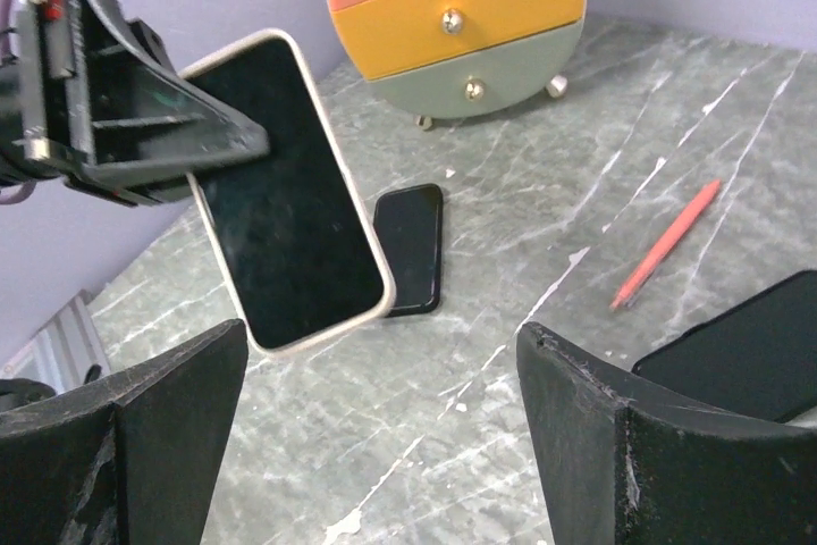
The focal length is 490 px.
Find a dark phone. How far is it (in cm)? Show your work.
Location: (778, 354)
Edge pixels: (735, 308), (793, 417)
Apparent size = √((793 - 735)² + (417 - 308)²) = 123 px
True size ≈ 7.7 cm
Distance from the camera = focal length · true size / apparent size = 490 · 7.7 / 123 = 30.7 cm
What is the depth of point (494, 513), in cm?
34.9
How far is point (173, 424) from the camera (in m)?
0.101
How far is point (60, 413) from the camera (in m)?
0.077
